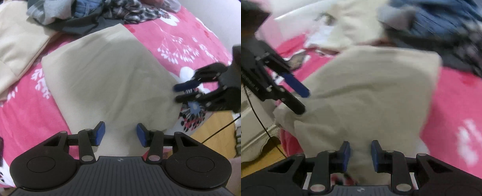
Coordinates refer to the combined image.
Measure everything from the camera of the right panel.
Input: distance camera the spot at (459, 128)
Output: 178mm
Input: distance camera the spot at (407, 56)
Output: 275mm
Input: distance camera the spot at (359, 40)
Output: 422mm
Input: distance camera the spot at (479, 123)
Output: 175mm
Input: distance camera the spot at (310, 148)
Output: 143mm
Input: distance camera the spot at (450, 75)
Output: 279mm
